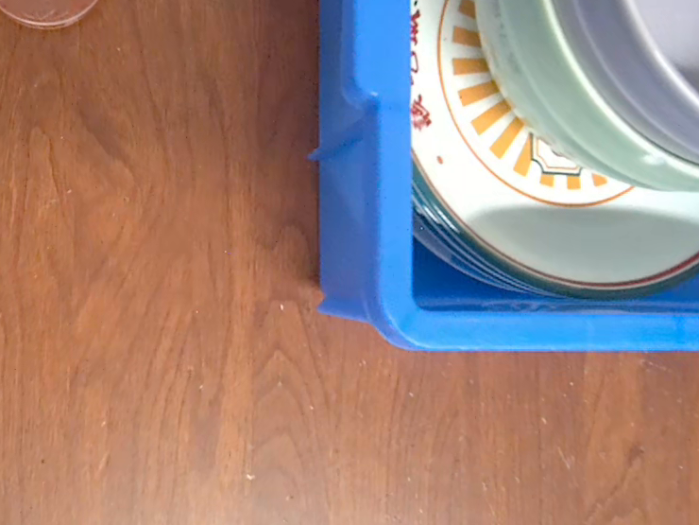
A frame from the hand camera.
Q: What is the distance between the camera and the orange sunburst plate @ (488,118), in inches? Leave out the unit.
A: 12.1
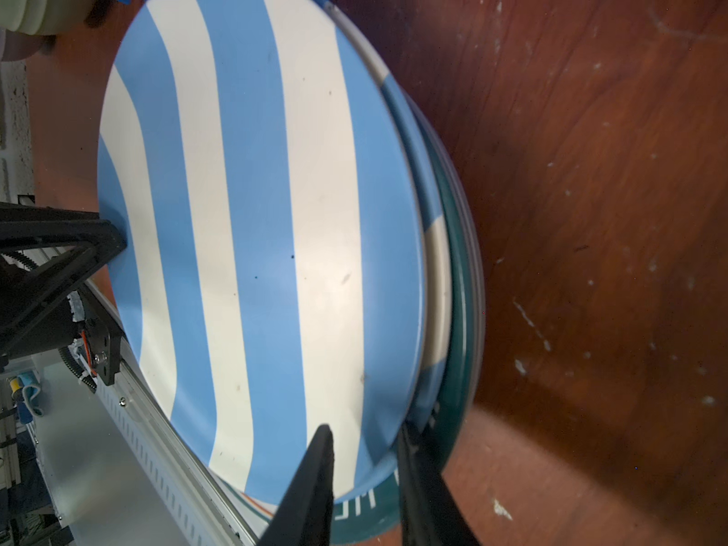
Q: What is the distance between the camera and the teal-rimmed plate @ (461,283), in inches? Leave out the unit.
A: 3.4
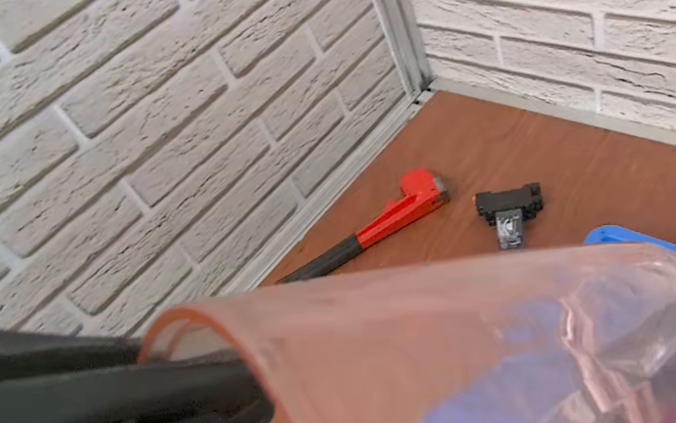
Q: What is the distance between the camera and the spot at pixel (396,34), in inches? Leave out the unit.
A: 33.2
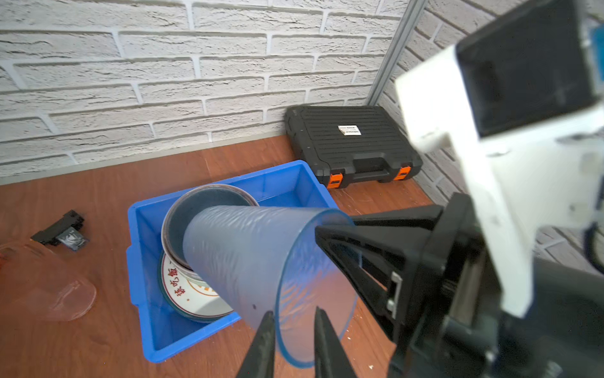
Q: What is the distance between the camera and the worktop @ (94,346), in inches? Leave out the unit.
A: 12.9
